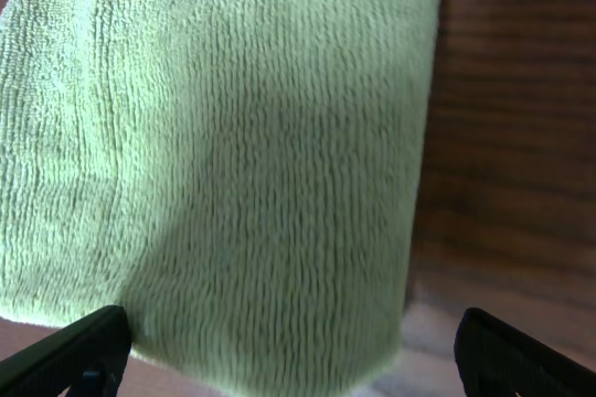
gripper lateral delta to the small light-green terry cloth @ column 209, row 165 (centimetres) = left: 2.1
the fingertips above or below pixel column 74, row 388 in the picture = above
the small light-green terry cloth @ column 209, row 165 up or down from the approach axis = up
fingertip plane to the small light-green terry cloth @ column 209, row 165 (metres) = 0.022
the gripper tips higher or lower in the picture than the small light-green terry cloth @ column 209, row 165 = lower
